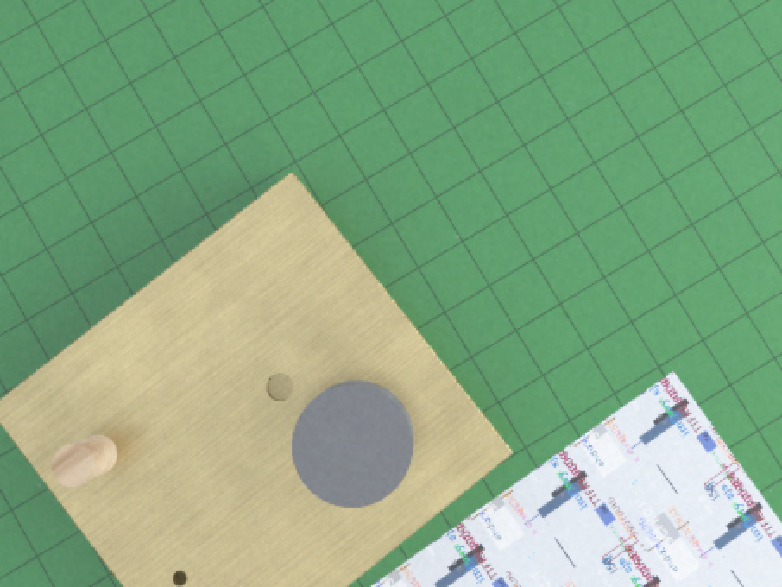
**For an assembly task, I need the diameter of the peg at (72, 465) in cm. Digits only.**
1.6

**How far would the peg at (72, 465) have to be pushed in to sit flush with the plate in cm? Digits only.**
3.5

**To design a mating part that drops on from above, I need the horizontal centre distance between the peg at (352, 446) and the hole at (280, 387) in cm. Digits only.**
3.8

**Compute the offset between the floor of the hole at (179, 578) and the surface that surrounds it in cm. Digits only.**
1.2

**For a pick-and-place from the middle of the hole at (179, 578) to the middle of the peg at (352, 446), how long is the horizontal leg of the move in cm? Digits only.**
9.3

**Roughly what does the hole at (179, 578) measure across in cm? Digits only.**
0.6

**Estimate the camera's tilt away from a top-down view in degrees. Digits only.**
2

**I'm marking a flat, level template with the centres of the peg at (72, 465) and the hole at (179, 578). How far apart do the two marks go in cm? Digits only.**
6.1

